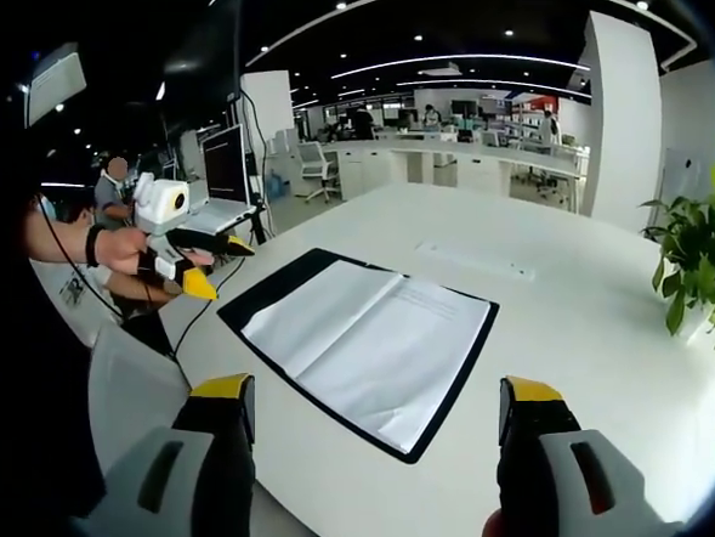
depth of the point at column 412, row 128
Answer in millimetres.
around 4820 mm
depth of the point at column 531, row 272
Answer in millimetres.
around 480 mm
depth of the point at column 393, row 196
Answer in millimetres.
around 1027 mm
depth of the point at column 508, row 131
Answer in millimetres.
around 3736 mm
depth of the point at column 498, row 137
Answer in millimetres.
around 3234 mm
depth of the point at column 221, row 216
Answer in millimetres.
around 650 mm
